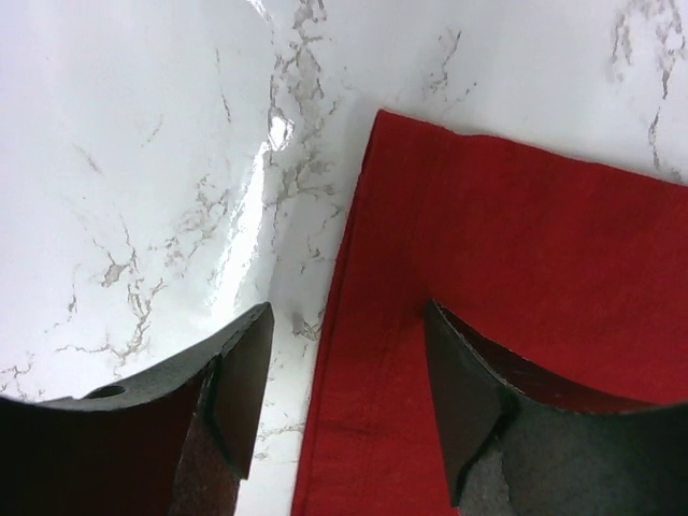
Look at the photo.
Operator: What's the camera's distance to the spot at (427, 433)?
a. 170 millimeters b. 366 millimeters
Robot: a
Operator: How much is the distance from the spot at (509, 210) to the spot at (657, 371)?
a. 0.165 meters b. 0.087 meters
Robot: b
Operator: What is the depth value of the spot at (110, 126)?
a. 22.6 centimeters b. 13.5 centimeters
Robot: b
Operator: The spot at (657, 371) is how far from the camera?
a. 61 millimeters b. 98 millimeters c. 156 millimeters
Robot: c
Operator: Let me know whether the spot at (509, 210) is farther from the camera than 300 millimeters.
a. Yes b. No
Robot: b
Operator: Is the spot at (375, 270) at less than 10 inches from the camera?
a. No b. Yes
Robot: b
